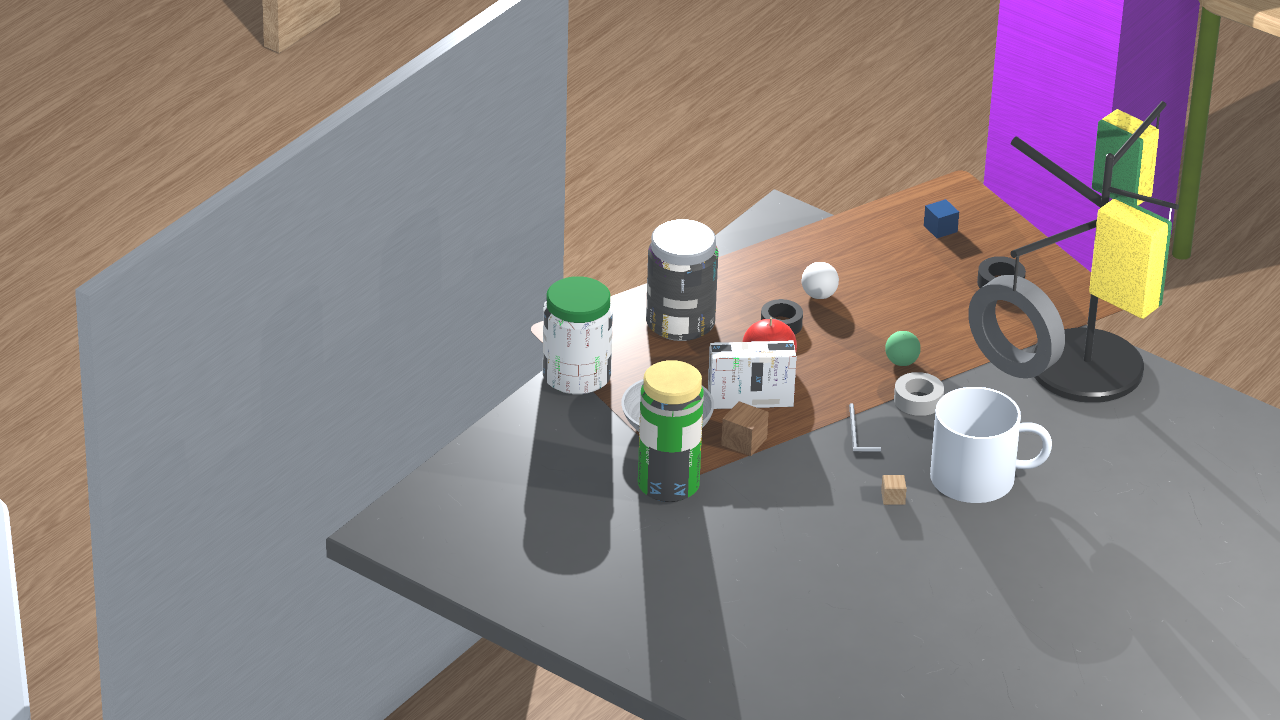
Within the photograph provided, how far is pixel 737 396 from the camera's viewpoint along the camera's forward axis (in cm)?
482.6

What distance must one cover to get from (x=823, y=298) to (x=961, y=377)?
202 mm

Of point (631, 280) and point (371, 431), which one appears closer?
point (371, 431)

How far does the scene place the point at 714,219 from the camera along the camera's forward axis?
21.206 feet

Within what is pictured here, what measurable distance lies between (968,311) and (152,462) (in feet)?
3.059

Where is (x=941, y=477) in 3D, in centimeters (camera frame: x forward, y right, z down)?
(471.8, 32.7, 12.7)

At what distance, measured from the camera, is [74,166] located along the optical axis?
6530mm

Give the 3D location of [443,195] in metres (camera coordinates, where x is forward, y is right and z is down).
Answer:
(5.190, -0.234, -0.196)

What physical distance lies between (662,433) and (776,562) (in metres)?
0.183

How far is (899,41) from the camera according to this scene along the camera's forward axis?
22.525 ft

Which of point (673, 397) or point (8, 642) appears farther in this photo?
point (8, 642)

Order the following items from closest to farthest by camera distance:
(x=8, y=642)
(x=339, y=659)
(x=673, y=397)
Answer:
(x=673, y=397), (x=8, y=642), (x=339, y=659)

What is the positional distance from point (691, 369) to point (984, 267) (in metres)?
0.529

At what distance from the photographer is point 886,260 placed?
5.070m

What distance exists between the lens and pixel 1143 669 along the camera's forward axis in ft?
14.776

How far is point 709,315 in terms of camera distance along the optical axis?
193.91 inches

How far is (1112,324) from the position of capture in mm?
6280
